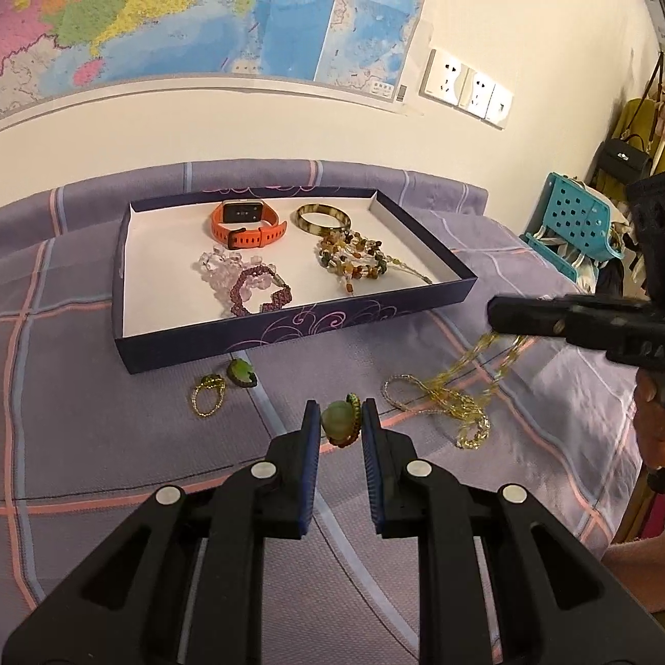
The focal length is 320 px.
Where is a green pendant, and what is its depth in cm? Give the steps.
Location: (240, 370)
Endpoints: (230, 362), (254, 386)
Span in the image = √((254 - 230)² + (386 - 362)²) = 34 px
True span ≈ 2.0 cm
Distance from the camera = focal length · true span / span in the image = 320 · 2.0 / 34 = 18.8 cm
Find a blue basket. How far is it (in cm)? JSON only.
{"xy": [575, 216], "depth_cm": 66.6}
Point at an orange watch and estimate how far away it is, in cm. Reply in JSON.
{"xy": [248, 211], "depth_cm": 29.2}
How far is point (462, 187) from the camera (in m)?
0.545
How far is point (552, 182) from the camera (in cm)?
69.7
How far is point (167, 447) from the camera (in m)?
0.138
